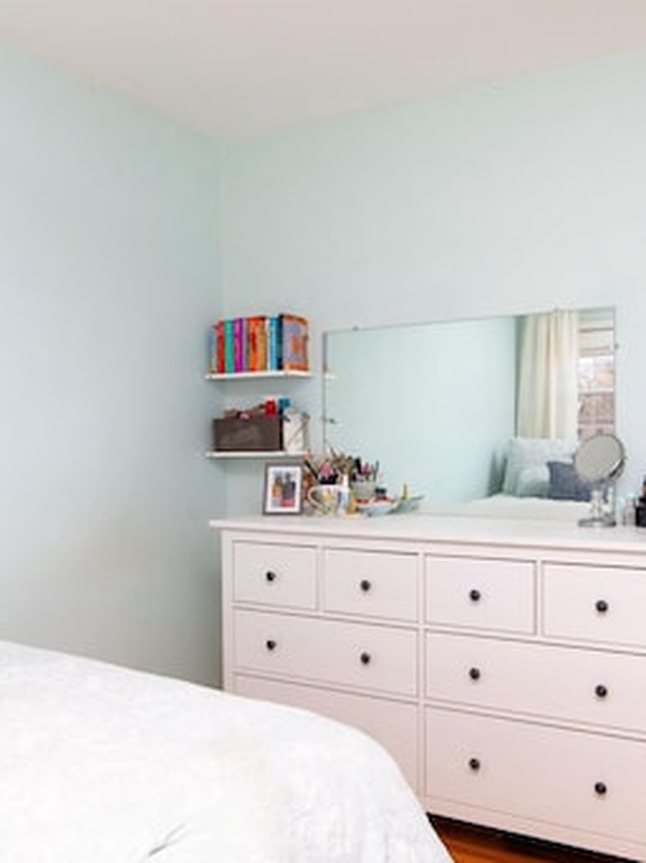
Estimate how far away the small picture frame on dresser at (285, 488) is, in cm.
298.2
